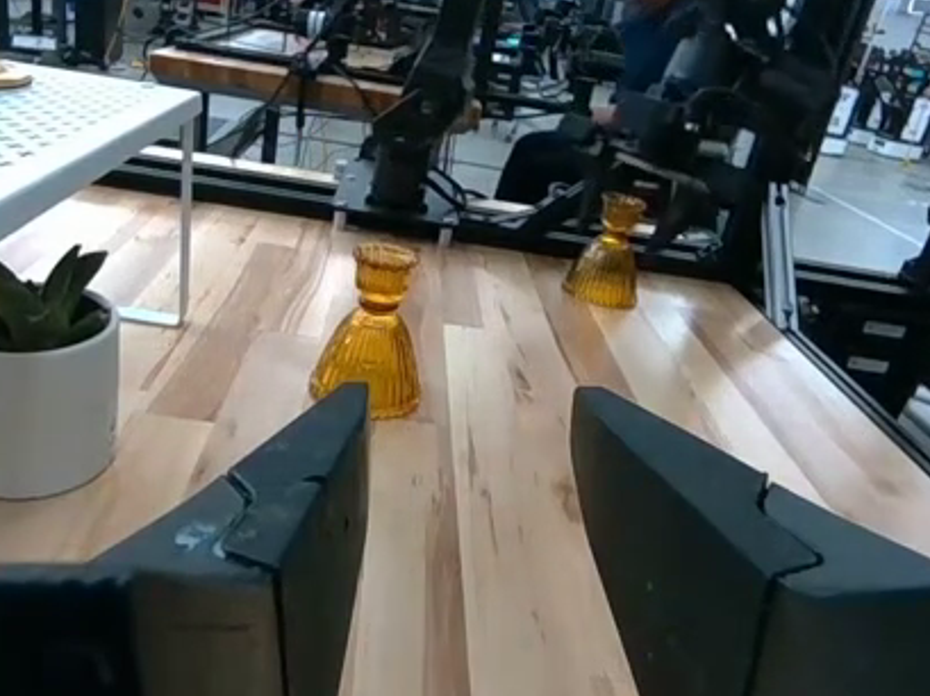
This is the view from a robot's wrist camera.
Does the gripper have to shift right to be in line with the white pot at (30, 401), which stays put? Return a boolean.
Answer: false
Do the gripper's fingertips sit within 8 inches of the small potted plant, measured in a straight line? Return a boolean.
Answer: false
